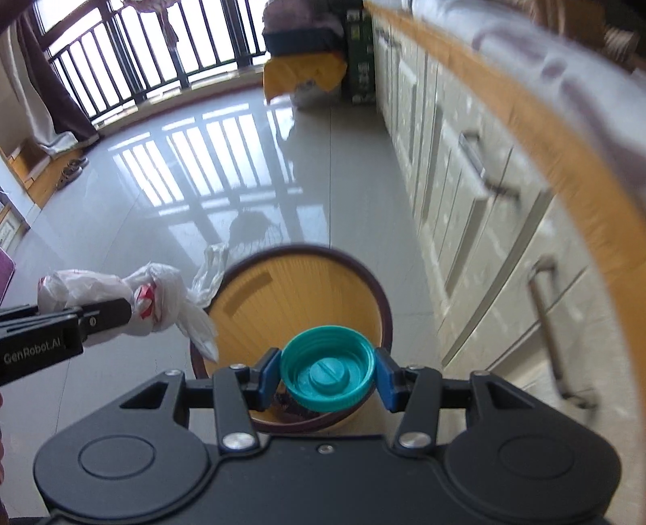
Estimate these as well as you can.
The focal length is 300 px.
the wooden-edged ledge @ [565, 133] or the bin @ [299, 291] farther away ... the bin
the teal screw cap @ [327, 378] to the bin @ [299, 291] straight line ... 34.5 cm
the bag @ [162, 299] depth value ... 20.1 cm
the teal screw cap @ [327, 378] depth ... 12.5 cm
